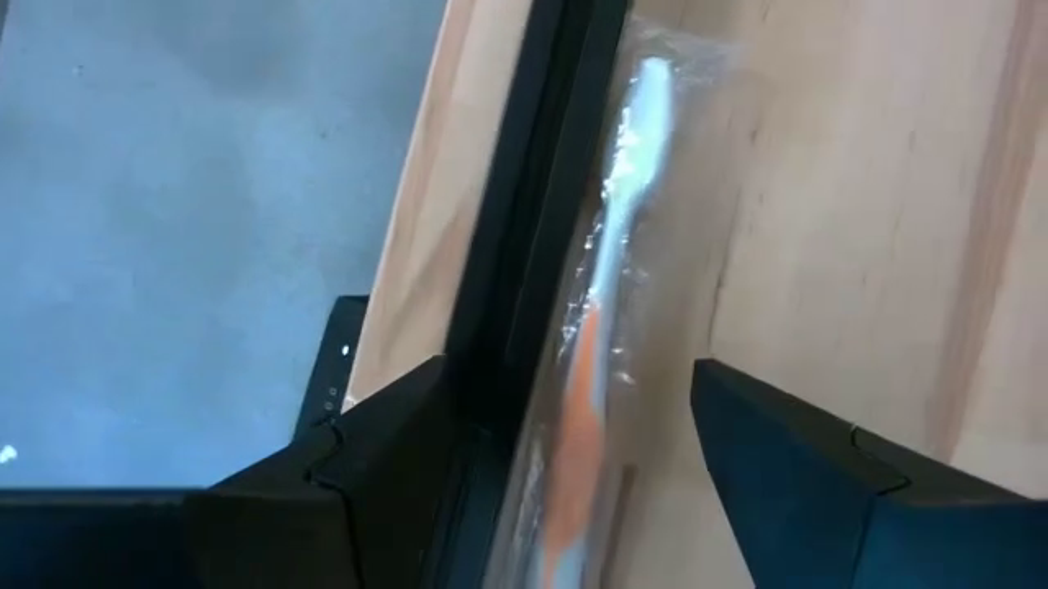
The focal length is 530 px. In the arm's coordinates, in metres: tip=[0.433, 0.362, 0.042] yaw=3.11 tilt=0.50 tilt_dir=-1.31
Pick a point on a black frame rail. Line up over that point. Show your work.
Black frame rail: pixel (526, 195)
Going straight down, the gripper lands at: (579, 389)
Offset right in the image ≈ -0.010 m
Offset up in the image ≈ 0.043 m
Image right, in the arm's axes = (cos(yaw), sin(yaw)) = (cos(3.11), sin(3.11)) = (-1.000, 0.032)
Image up, in the arm's axes = (-sin(yaw), cos(yaw)) = (-0.032, -1.000)
Move = offset right × image right + offset up × image up = -0.010 × (-1.000, 0.032) + 0.043 × (-0.032, -1.000) = (0.009, -0.043) m
Target = tip + move = (0.433, 0.362) + (0.009, -0.043) = (0.442, 0.319) m
Distance to move = √(0.009² + (-0.043)²) = 0.044 m
Lined up to begin with (within 0.02 m)? 0.044 ≥ 0.02, so no
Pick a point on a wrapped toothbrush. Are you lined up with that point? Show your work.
Wrapped toothbrush: pixel (631, 148)
Going straight down, the gripper lands at: (579, 389)
Offset right in the image ≈ 0.012 m
Offset up in the image ≈ 0.054 m
Image right, in the arm's axes = (cos(yaw), sin(yaw)) = (cos(3.11), sin(3.11)) = (-1.000, 0.032)
Image up, in the arm's axes = (-sin(yaw), cos(yaw)) = (-0.032, -1.000)
Move = offset right × image right + offset up × image up = 0.012 × (-1.000, 0.032) + 0.054 × (-0.032, -1.000) = (-0.014, -0.054) m
Target = tip + move = (0.433, 0.362) + (-0.014, -0.054) = (0.419, 0.308) m
Distance to move = √((-0.014)² + (-0.054)²) = 0.056 m
Lined up (within 0.02 m)? 0.056 ≥ 0.02, so no
